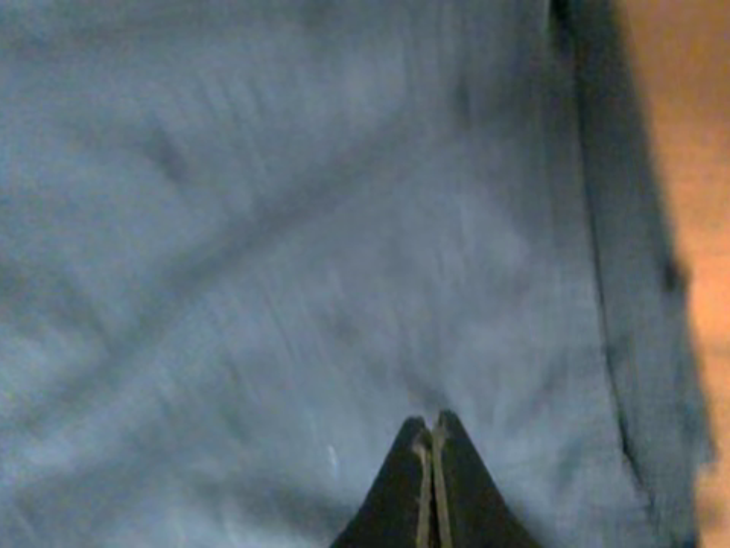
The displacement from the fingertips to the cloth at (304, 227) in the end-effector frame is 5.0 cm to the left, 0.5 cm up and 11.6 cm forward.
